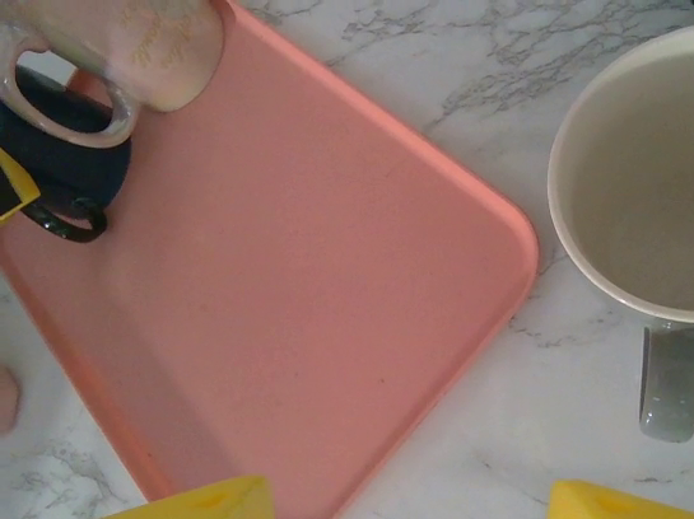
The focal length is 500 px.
For a loop over y counting down from height-1 in top-left-origin pixel coordinates, which is reached first, the grey handle or the dark mug near (64, 158)?
a. the dark mug
b. the grey handle
b. the grey handle
In a 180-degree rotated copy of this photo, is the gripper to the left of the grey handle?
a. no
b. yes
a. no
If the photo were rotated 180 degrees, which side of the beige mug near (154, 52) would the grey handle be on, left or right?
a. left
b. right
a. left
In 'the dark mug near (64, 158) is ___ the camera than the grey handle', which phrase, closer to or farther from, would make the sentence right?
a. farther from
b. closer to
a. farther from
Reading the photo as a north-up map, which of the beige mug near (154, 52) or the dark mug near (64, 158) would you reach first when walking in from its northern edge?
a. the beige mug
b. the dark mug
a. the beige mug
If depth keying removed only the more distant of the grey handle and the beige mug near (154, 52), would the beige mug near (154, 52) stay in the picture?
a. no
b. yes
a. no
